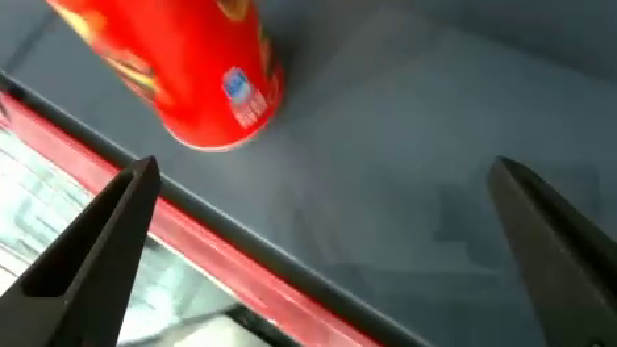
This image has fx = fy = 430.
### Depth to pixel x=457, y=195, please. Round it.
~19 centimeters.

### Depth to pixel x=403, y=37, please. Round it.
~22 centimeters.

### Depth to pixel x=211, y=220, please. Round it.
~21 centimeters.

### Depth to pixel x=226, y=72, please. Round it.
~17 centimeters.

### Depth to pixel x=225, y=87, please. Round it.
~18 centimeters.

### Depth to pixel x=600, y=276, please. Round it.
~9 centimeters.

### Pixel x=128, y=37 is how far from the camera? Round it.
~14 centimeters.

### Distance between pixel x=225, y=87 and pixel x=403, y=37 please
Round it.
~10 centimeters.

